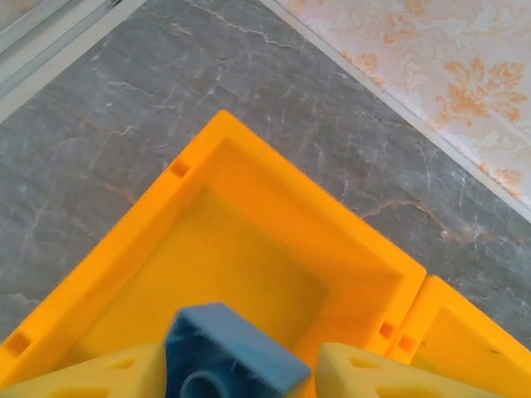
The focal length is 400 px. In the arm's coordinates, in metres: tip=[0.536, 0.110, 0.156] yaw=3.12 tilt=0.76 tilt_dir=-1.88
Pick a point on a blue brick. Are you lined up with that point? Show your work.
Blue brick: at (220, 360)
Going straight down, the gripper lands at: (240, 361)
Gap right in the image ≈ -0.004 m
Gap up in the image ≈ 0.001 m
Image right, in the arm's axes = (cos(yaw), sin(yaw)) = (cos(3.12), sin(3.12)) = (-1.000, 0.022)
Image up, in the arm's axes = (-sin(yaw), cos(yaw)) = (-0.022, -1.000)
Move = gap right * image right + gap up * image up = -0.004 * (-1.000, 0.022) + 0.001 * (-0.022, -1.000) = (0.004, -0.001) m
Goal = tip + move = (0.536, 0.110) + (0.004, -0.001) = (0.540, 0.109) m
Distance to move = sqrt(0.004^2 + (-0.001)^2) = 0.004 m
Lined up (within 0.02 m)? 0.004 < 0.02, so yes
